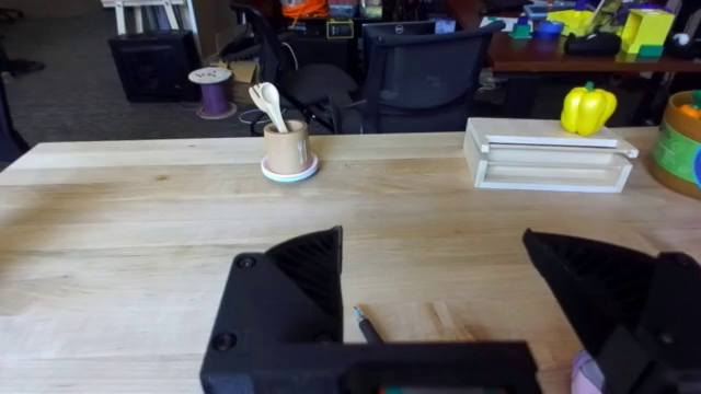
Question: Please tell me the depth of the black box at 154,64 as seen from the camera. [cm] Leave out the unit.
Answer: 284.4

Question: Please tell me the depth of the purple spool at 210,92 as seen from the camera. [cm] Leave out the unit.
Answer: 250.8

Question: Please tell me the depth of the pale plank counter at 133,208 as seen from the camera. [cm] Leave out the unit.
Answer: 46.7

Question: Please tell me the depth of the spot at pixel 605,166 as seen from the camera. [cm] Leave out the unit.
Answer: 50.8

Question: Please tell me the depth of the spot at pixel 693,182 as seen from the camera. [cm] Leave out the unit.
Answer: 47.8

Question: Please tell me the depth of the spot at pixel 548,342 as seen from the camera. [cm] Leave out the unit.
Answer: 32.5

